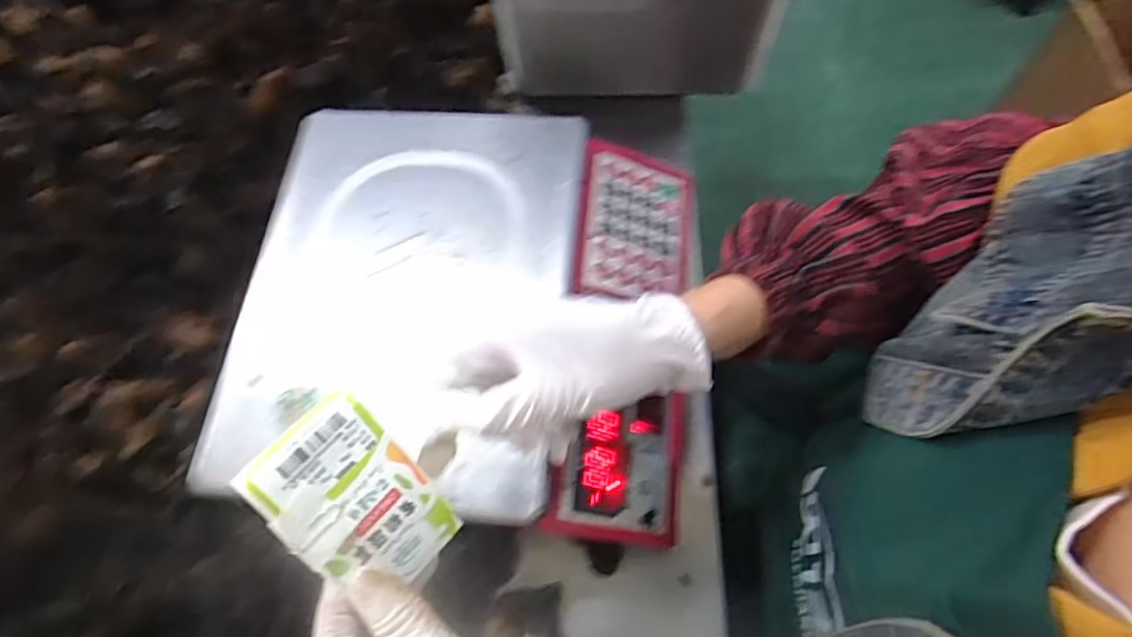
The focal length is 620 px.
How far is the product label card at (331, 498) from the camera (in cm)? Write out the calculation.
Edges: (286, 429), (419, 577)
Real size ≈ 8.0 cm
Size in the image = sqrt((419 - 286)^2 + (577 - 429)^2) = 199 px
Distance = focal length * real size / size in the image = 620 * 8.0 / 199 = 24.9 cm
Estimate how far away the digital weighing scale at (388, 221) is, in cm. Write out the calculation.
Edges: (210, 401), (686, 401)
Real size ≈ 33.5 cm
Size in the image = 686 - 210 = 476 px
Distance = focal length * real size / size in the image = 620 * 33.5 / 476 = 43.6 cm
